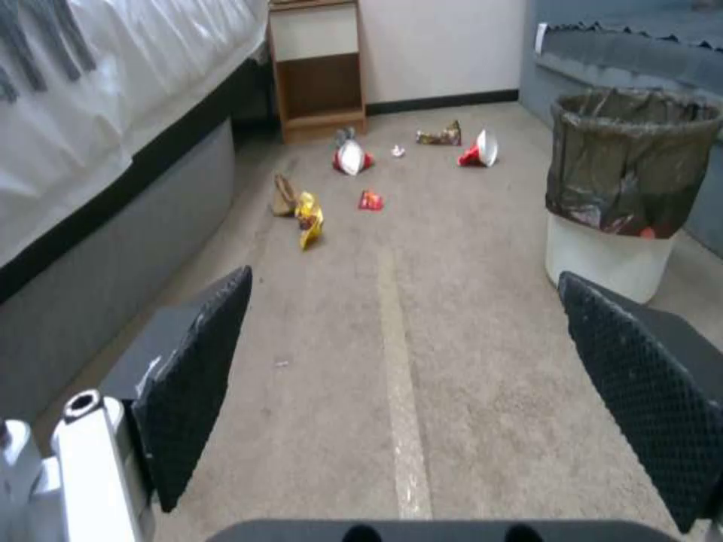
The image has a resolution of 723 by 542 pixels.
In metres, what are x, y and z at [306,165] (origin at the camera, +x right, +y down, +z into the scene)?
(-0.210, -0.314, 1.377)

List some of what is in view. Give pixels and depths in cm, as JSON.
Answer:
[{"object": "long pale tape strip", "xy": [404, 391], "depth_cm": 53.7}, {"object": "yellow crumpled wrapper", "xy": [309, 217], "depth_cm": 97.1}, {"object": "blue-grey sofa", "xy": [640, 46], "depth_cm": 92.9}, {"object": "small red packet", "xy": [370, 199], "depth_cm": 106.7}]

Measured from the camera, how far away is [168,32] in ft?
2.54

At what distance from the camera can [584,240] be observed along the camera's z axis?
0.63 meters

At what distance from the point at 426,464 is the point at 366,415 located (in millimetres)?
100

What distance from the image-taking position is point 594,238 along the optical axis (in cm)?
61.6

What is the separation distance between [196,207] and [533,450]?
879 millimetres

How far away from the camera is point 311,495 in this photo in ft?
1.39

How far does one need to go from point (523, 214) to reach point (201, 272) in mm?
818

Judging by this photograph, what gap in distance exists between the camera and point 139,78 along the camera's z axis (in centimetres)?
67.4

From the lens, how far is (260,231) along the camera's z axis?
39.48 inches

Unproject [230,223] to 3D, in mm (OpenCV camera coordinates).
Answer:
(-382, -115, 1061)

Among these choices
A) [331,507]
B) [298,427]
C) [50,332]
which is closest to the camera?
[331,507]

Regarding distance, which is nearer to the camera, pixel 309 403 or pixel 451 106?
pixel 309 403

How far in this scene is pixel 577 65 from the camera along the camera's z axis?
1.22m

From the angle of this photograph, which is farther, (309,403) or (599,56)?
(599,56)

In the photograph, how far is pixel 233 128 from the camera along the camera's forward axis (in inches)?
72.19

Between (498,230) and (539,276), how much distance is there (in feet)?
0.61
